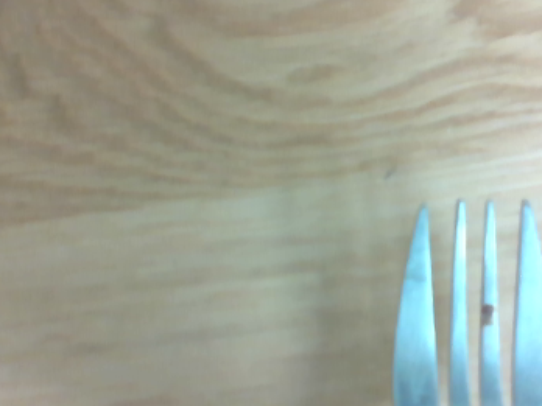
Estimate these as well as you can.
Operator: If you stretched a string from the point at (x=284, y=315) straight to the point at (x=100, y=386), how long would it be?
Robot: ~3.8 cm
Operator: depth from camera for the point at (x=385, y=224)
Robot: ~18.2 cm
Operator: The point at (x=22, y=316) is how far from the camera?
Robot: ~18.3 cm
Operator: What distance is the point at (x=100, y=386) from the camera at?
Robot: ~18.2 cm
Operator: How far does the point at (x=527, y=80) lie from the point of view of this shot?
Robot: ~18.3 cm
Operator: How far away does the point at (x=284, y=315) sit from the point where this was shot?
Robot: ~18.2 cm
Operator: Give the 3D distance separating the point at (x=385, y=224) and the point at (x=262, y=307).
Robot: ~2.9 cm
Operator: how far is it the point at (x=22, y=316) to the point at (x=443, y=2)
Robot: ~10.2 cm
